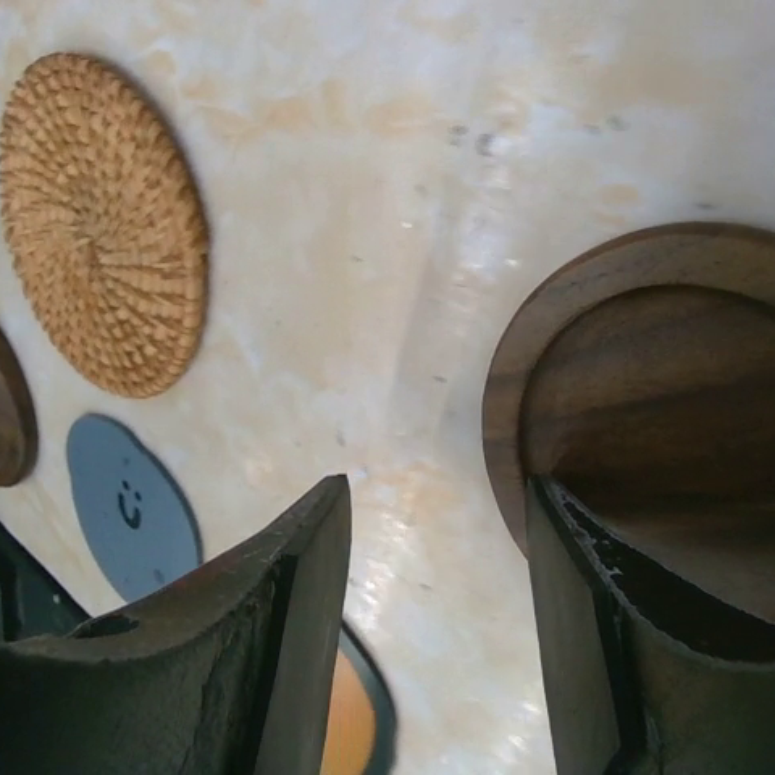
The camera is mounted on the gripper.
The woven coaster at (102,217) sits 145 millimetres from the gripper's fingertips.
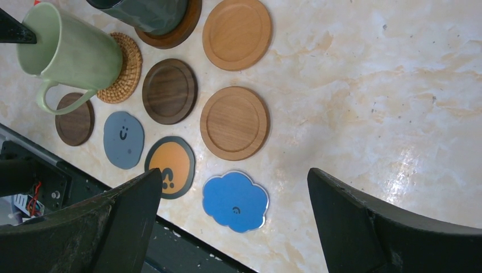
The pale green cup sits 266 millimetres from the gripper's fingertips.
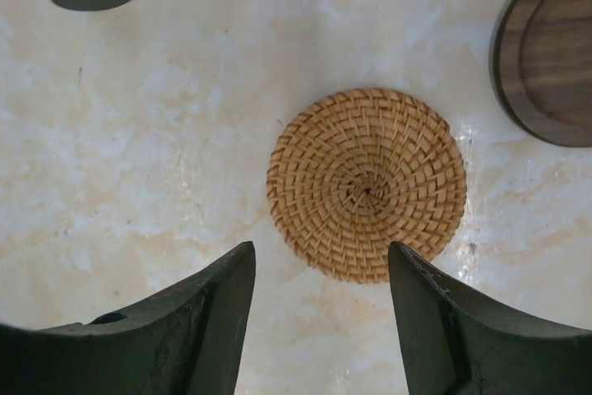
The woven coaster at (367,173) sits 61 millimetres from the gripper's fingertips.
